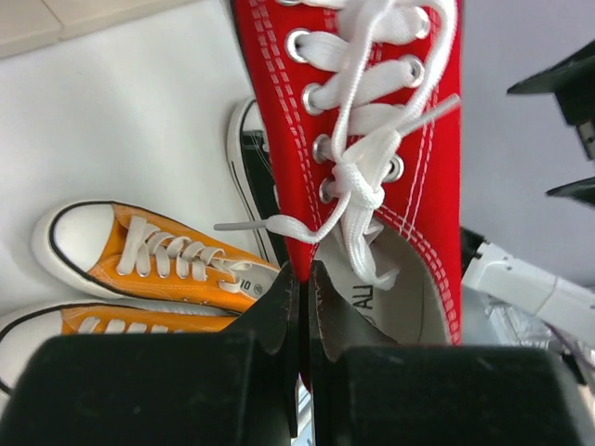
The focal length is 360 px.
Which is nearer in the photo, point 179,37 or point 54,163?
point 54,163

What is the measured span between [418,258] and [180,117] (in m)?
0.38

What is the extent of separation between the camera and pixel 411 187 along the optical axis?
0.393 feet

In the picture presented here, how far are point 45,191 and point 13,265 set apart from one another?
2.66 inches

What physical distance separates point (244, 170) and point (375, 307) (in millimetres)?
332

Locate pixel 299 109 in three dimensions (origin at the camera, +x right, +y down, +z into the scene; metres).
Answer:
(-0.001, -0.035, 0.111)

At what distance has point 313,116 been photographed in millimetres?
112

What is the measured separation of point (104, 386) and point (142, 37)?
1.574 feet

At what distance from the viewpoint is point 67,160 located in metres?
0.34

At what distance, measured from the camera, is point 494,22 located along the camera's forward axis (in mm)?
647

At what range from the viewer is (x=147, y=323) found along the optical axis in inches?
11.70

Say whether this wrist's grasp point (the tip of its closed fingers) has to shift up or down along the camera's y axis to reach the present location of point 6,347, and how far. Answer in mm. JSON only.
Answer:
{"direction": "down", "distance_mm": 65}

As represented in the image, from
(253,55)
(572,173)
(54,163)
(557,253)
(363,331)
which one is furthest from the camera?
(557,253)

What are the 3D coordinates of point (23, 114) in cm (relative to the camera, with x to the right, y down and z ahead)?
(-24.8, -9.7, 32.0)

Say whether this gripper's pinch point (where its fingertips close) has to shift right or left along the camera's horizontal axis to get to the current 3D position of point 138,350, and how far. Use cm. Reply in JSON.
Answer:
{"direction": "left", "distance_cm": 1.6}

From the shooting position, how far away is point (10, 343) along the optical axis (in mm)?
246

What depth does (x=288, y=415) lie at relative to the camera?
0.221 feet

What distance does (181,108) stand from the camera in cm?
43.0

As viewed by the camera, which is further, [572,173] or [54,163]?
[572,173]

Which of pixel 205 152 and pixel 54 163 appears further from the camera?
pixel 205 152

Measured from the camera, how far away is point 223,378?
1.25 inches

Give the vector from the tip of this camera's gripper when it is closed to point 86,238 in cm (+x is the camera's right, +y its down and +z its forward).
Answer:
(-17.5, -0.7, 14.2)

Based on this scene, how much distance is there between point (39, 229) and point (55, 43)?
192 mm

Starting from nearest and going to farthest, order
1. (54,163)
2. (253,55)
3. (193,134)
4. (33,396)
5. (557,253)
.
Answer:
(33,396)
(253,55)
(54,163)
(193,134)
(557,253)

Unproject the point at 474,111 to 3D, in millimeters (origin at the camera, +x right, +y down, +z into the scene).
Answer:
(347, -225, 727)

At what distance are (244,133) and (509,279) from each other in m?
0.40

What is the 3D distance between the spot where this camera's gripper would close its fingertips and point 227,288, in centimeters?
20.5
